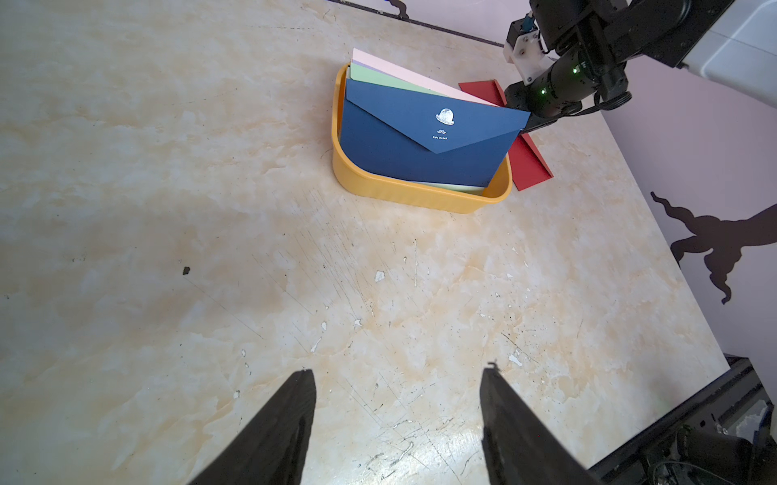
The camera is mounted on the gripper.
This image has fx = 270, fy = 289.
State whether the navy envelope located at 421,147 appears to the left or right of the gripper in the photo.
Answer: right
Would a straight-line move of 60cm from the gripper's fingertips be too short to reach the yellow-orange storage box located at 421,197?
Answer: no
